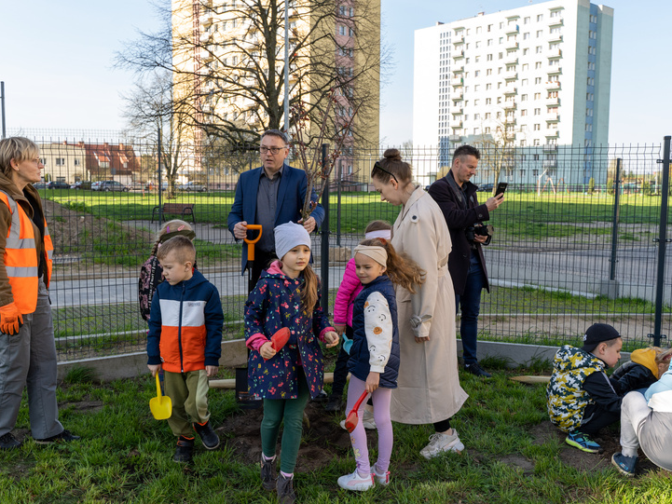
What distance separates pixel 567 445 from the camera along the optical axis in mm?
4111

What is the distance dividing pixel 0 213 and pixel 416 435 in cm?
317

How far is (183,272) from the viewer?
3.76 metres

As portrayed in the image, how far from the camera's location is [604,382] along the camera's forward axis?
4.11 m

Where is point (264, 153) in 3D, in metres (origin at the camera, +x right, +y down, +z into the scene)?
(-0.54, -0.74, 4.36)

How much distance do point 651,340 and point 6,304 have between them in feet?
20.4

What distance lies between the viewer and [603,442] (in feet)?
13.6

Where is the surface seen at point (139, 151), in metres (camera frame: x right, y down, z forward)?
(-1.99, -1.02, 5.87)

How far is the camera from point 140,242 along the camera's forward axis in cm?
640

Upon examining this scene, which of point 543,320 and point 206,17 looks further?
point 206,17

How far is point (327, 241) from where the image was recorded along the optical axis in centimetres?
598

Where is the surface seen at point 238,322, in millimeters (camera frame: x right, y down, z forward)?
(-1128, 816, 6695)

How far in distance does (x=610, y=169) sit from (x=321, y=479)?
229 inches

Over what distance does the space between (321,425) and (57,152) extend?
12.0ft

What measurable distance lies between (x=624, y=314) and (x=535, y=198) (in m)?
1.99

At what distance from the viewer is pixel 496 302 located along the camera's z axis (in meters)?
8.27

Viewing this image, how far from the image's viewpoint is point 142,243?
6324mm

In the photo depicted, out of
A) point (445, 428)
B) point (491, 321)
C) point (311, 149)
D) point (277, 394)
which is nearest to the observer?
point (277, 394)

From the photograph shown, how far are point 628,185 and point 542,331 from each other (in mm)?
2617

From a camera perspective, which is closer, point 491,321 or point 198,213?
point 198,213

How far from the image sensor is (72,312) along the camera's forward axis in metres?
7.12

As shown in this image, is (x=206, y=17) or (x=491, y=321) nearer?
(x=491, y=321)

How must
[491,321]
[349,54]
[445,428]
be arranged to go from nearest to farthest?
1. [445,428]
2. [491,321]
3. [349,54]
